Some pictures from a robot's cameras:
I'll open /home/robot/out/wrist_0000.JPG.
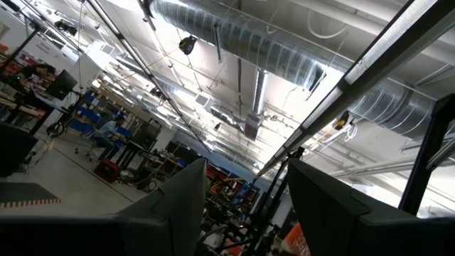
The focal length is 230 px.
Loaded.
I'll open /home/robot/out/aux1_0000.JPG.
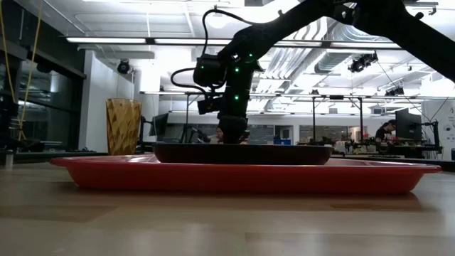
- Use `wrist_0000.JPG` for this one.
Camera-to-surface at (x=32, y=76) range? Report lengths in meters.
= 3.45
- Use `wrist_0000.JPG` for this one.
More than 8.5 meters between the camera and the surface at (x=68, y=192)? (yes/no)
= no
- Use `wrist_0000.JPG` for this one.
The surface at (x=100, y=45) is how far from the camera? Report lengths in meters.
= 5.11
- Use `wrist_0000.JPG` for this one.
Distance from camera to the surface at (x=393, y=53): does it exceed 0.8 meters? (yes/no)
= yes
